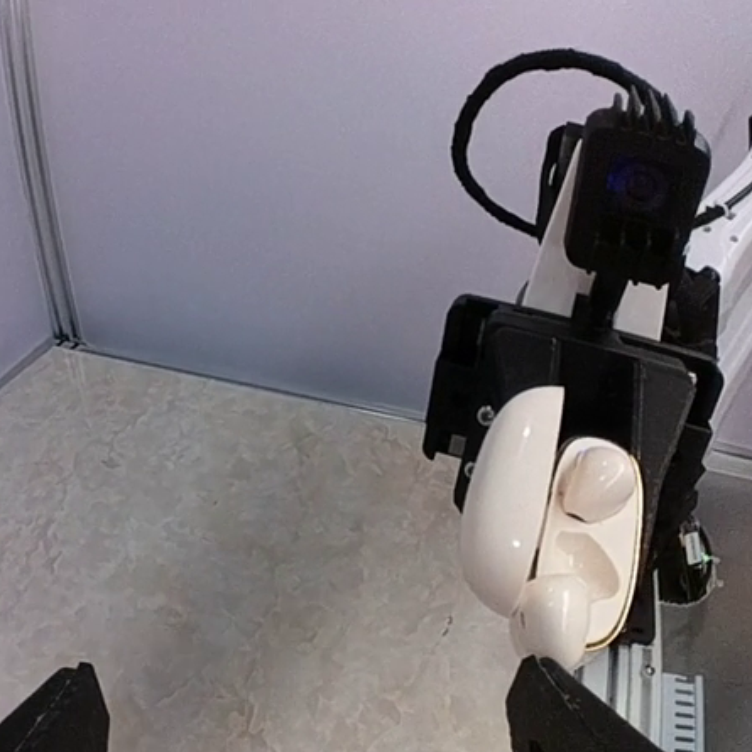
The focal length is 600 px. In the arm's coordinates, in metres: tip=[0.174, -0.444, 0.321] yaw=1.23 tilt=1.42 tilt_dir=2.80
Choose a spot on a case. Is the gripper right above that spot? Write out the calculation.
Case: pixel (507, 504)
Where the gripper would land: below the picture
Gap right in the picture ~ 0.038 m
Gap up in the picture ~ 0.026 m
Picture right, in the arm's axes = (cos(yaw), sin(yaw)) = (cos(1.23), sin(1.23)) = (0.334, 0.942)
Picture up, in the arm's axes = (-sin(yaw), cos(yaw)) = (-0.942, 0.334)
Move = gap right * picture right + gap up * picture up = 0.038 * (0.334, 0.942) + 0.026 * (-0.942, 0.334) = (-0.012, 0.044) m
Target = tip + move = (0.174, -0.444) + (-0.012, 0.044) = (0.162, -0.400) m
Distance to move = sqrt((-0.012)**2 + 0.044**2) = 0.046 m
Lined up (within 0.02 m)? 0.046 >= 0.02, so no
